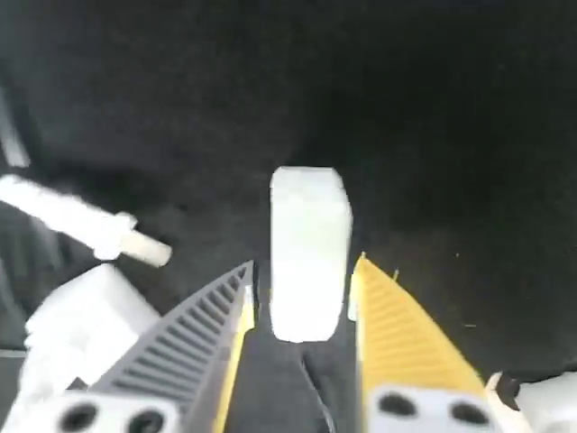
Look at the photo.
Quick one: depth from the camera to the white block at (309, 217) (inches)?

~4 in

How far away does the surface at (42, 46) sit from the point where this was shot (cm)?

~13 cm

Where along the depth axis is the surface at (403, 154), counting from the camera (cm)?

~13 cm

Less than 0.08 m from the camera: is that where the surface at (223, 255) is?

no

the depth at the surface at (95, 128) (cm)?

~14 cm

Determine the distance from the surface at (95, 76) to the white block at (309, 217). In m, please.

~0.08 m

